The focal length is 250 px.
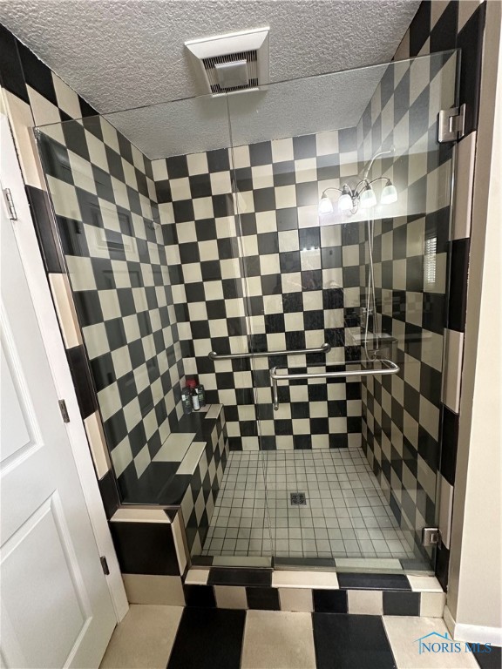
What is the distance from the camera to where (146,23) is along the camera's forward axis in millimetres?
736

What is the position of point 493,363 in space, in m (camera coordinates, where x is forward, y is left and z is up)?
(0.68, -0.66, -0.08)

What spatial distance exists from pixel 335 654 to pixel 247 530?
500mm

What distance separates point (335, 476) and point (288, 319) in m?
0.96

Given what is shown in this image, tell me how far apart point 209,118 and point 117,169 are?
1.65 ft

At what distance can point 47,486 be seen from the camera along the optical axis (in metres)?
0.73

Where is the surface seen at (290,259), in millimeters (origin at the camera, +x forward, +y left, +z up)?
(1378, -220, 418)

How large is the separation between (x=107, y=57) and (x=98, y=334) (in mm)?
960

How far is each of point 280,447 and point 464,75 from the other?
1705 millimetres

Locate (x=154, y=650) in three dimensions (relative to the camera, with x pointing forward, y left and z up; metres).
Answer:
(0.86, 0.33, -1.09)

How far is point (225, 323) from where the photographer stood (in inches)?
64.4

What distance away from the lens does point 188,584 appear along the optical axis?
96cm

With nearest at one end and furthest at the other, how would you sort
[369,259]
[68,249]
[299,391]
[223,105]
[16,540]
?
[16,540] → [68,249] → [223,105] → [369,259] → [299,391]

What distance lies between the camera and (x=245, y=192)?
52.2 inches

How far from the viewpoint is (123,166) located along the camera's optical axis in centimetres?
125

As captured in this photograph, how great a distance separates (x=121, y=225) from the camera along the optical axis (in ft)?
3.92

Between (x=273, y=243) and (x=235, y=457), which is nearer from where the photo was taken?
(x=273, y=243)

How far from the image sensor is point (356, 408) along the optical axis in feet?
5.19

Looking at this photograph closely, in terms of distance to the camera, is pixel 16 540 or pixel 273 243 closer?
pixel 16 540

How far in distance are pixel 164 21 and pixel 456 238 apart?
107 centimetres

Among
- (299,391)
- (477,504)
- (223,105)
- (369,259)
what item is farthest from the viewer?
(299,391)

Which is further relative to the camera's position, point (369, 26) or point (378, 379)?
point (378, 379)

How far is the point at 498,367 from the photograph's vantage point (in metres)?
0.68
